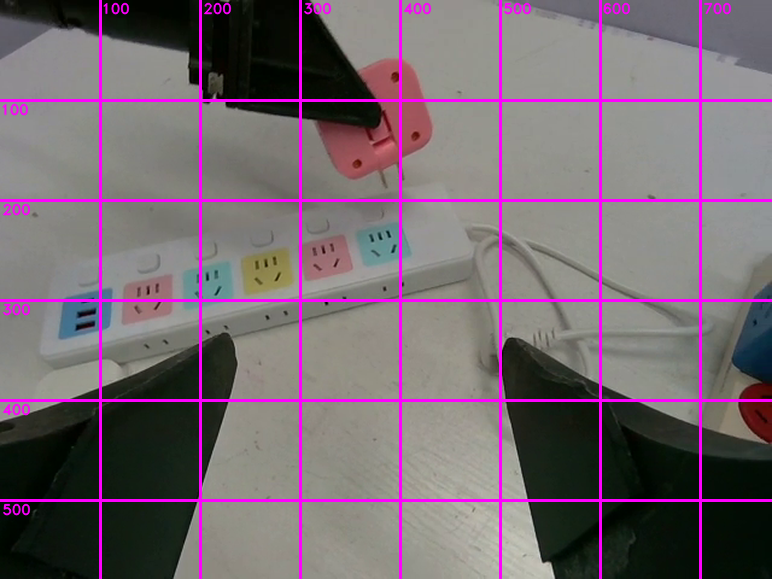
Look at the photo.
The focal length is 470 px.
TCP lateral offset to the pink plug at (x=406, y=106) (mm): right by 17
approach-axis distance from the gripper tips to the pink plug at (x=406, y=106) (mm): 181
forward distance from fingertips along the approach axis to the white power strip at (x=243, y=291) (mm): 126
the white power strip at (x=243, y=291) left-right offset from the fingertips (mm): left by 93
